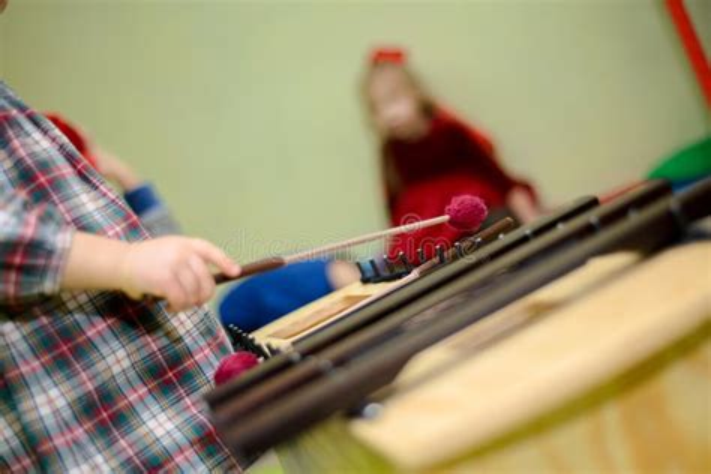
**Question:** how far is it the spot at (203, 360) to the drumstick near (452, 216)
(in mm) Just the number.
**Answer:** 280

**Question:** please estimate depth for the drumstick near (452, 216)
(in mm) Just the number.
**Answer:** 915

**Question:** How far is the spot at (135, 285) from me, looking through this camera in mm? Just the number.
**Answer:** 744

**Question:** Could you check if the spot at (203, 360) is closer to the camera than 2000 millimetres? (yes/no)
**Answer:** yes

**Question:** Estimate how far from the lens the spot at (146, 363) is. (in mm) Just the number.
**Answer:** 845

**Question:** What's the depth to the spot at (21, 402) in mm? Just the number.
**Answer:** 802

